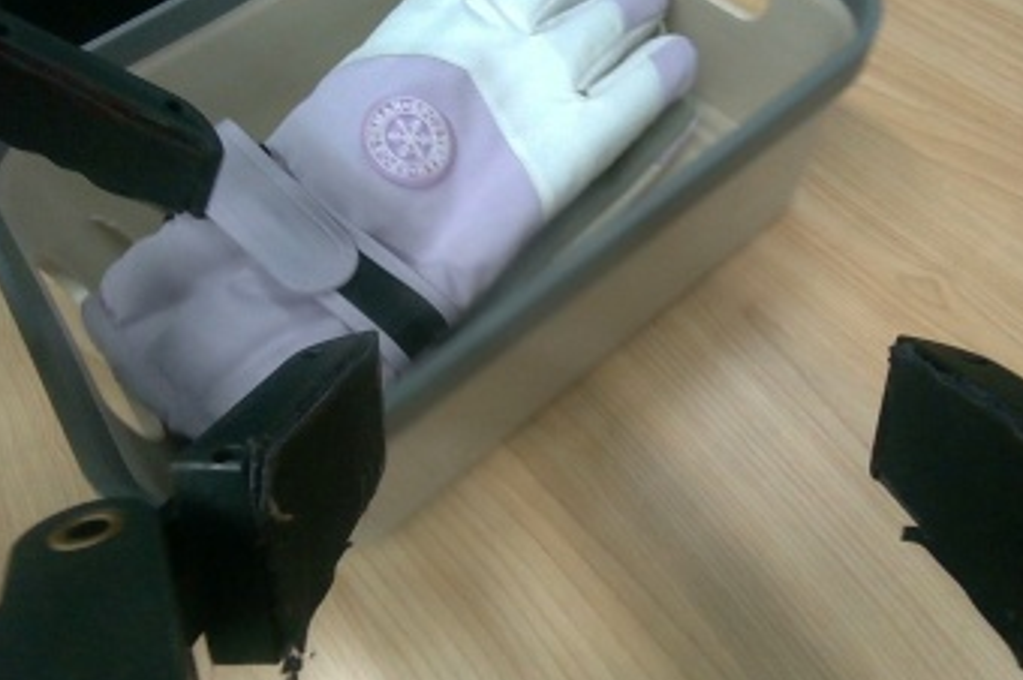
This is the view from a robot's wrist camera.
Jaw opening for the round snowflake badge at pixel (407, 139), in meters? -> 0.028
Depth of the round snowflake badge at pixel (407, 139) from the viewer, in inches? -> 8.3
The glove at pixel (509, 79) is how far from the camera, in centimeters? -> 22.6
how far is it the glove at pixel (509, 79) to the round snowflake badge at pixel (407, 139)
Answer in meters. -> 0.043
